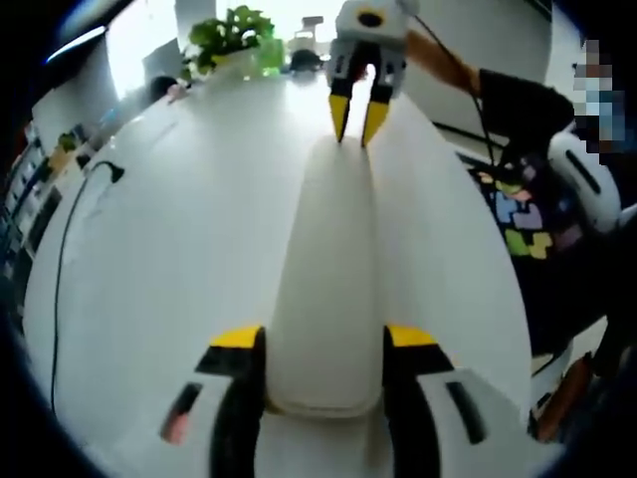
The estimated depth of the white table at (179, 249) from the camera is 15.6 cm.
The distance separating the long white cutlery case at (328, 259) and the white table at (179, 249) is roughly 14.1 cm.
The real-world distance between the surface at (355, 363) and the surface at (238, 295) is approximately 9.4 cm.
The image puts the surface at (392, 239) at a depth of 16.6 cm.
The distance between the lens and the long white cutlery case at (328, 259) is 11.4 cm.
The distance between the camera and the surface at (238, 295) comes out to 13.6 cm.
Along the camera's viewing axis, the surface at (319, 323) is 9.3 cm out.
